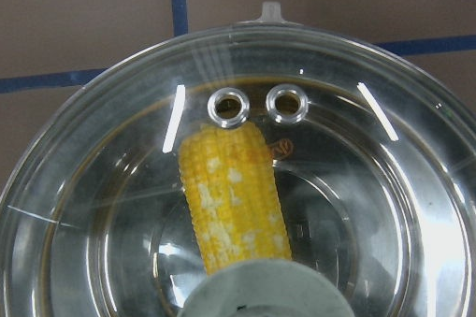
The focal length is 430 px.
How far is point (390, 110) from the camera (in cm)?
19.6
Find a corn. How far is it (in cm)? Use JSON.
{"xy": [227, 172], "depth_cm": 22.0}
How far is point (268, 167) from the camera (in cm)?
23.2
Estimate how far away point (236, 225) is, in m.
0.224
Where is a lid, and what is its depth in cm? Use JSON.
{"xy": [401, 202], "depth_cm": 24.9}
